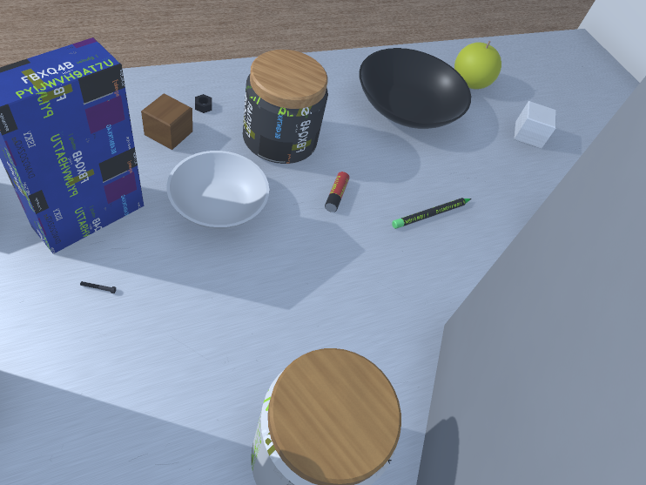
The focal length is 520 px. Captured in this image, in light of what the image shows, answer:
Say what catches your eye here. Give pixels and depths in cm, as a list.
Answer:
- cube [167,121]: 54.6 cm
- bowl [218,189]: 54.9 cm
- box [64,139]: 39.9 cm
- pen [429,212]: 57.6 cm

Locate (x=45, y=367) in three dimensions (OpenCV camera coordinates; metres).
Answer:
(-0.221, 0.100, 0.420)

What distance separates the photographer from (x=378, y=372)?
0.336 m

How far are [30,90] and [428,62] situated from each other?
1.665 feet

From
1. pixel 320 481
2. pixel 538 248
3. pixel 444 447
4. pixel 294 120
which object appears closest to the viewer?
pixel 320 481

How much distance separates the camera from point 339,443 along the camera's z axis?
30.6 cm

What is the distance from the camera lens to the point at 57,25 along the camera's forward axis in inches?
77.74

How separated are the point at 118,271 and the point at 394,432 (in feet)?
0.970

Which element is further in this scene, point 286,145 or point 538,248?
point 286,145

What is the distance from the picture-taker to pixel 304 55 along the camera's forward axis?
557 millimetres

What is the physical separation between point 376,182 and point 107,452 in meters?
0.378

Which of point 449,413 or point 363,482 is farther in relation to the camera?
point 449,413

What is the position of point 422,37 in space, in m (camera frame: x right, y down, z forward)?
(0.454, -0.935, 2.371)

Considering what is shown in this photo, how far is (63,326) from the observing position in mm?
441

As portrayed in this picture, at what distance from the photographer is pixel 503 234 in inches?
23.17

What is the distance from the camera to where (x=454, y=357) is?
43.8 cm

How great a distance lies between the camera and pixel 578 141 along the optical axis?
711mm
